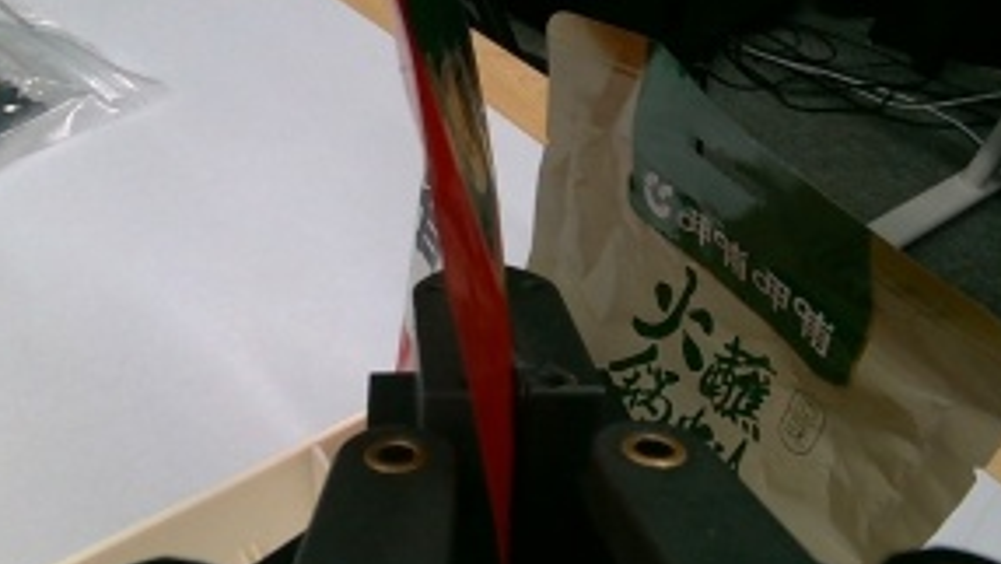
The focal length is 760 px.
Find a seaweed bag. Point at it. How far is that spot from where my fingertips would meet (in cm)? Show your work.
Where the fingertips would meet: pixel (475, 336), depth ≈ 11.2 cm
Seaweed bag: pixel (785, 341), depth ≈ 16.5 cm
Forward = object depth - fingertip depth = 16.5 - 11.2 = 5.3 cm
Right of the fingertips ≈ 7.2 cm
Down from the fingertips ≈ 0.5 cm
Straight-line distance = sqrt(forward^2 + right^2 + down^2) = sqrt(5.3^2 + 7.2^2 + 0.5^2) = 9.0 cm
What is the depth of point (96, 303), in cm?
34.3
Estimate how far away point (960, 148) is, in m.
1.599
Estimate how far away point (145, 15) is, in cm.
52.6
